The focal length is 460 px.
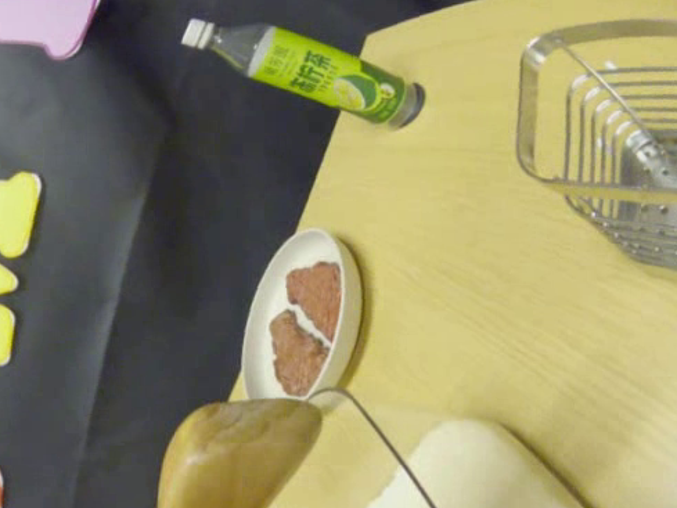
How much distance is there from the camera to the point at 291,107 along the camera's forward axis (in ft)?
2.344

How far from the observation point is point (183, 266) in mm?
680

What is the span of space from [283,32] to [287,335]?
1.142 ft

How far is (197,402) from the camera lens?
0.697m

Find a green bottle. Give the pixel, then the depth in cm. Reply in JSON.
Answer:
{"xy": [309, 71], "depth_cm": 36.4}

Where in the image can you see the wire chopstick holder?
(662,158)

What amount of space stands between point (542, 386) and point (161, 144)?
2.066ft

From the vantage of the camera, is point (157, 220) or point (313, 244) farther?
point (157, 220)

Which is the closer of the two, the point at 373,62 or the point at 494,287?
the point at 494,287

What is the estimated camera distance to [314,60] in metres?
0.359

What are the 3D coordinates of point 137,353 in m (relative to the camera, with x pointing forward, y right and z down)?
(0.655, -0.325, 0.180)

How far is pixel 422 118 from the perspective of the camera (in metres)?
0.404

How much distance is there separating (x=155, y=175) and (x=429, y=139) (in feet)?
1.451

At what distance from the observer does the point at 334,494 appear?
31.8 centimetres

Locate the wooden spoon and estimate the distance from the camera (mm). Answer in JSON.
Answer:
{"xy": [231, 475], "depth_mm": 76}

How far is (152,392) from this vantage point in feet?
2.184

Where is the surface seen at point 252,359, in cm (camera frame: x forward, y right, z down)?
(50.1, -9.9, 13.9)

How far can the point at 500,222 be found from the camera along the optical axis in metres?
0.288

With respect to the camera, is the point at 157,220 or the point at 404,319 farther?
the point at 157,220

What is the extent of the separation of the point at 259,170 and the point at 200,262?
0.196 m
